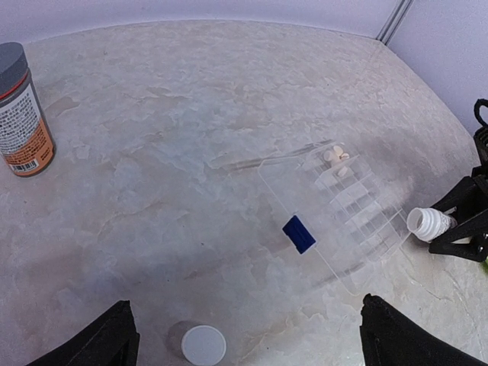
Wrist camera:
<question>Tell me how to nudge the arm so it's aiming right at the white cap seen at (203, 346). Round it. Use a full sentence.</question>
<answer>For the TCP to aim directly at the white cap seen at (203, 346), the required in-plane correction is 3 centimeters left and 7 centimeters down.</answer>
<question>distance gripper fingertips→the grey-capped orange-labelled bottle? Round it. Use a full sentence.</question>
<answer>From the fingertips, the distance to the grey-capped orange-labelled bottle comes to 20 centimeters.</answer>
<question>Advance the TCP 3.6 centimeters along its approach direction: would it remain short of the white cap seen at (203, 346)? Reply YES or NO.</question>
<answer>NO</answer>
